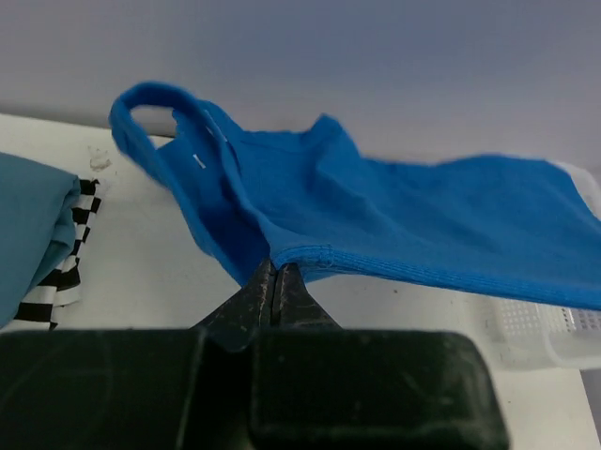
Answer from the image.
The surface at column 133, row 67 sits 419 mm from the camera.
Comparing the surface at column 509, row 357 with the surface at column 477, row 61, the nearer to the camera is the surface at column 477, row 61.
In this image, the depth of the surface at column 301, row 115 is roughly 525 mm.
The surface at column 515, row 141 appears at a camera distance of 618 mm.
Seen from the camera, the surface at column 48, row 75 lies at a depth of 421 mm.
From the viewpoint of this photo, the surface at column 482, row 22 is 385 mm away.
